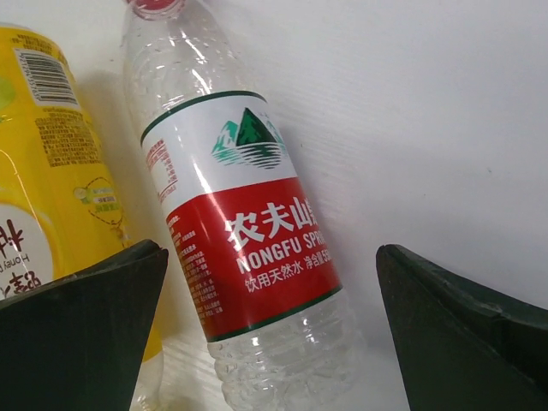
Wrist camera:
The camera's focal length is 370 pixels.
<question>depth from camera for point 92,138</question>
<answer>About 19.2 centimeters.</answer>
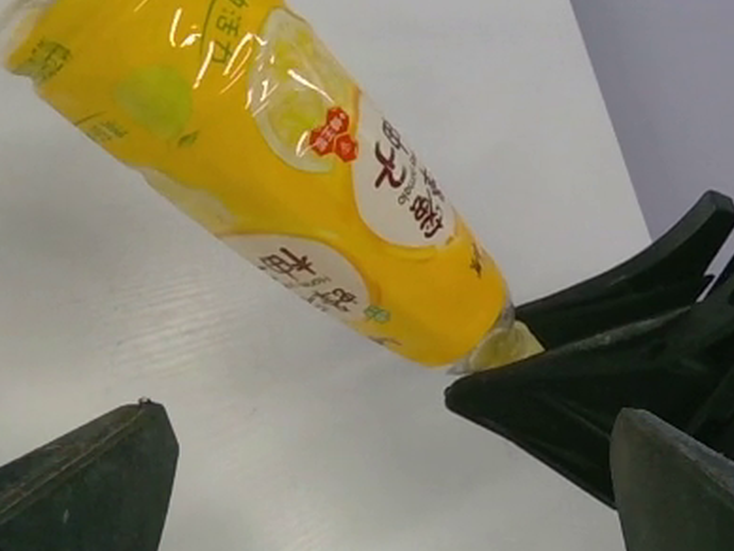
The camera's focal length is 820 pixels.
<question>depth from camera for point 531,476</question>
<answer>About 57.1 centimeters.</answer>
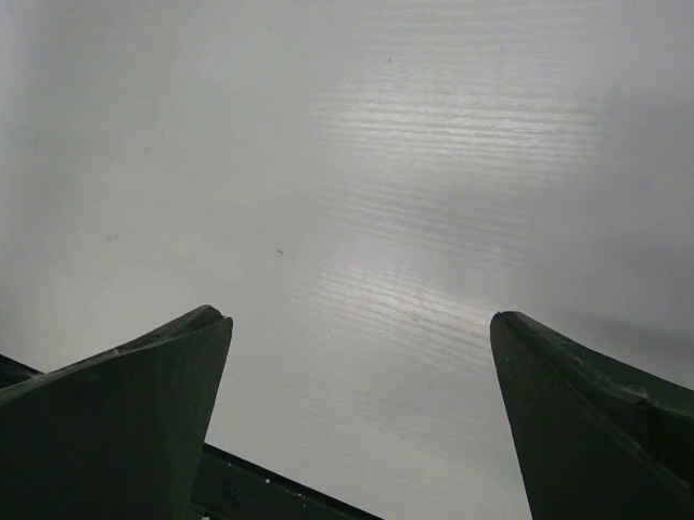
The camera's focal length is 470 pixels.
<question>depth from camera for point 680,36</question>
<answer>About 18.8 centimeters.</answer>
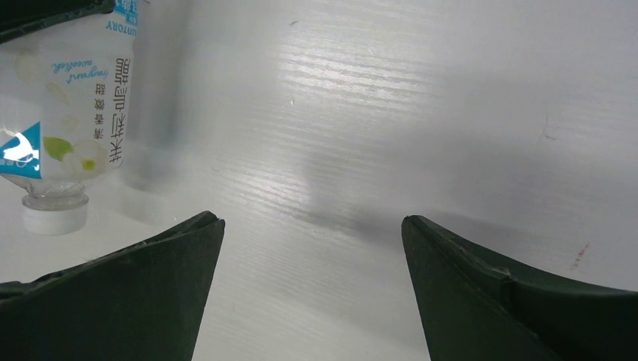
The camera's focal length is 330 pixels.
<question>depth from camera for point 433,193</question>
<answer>About 18.9 centimeters.</answer>
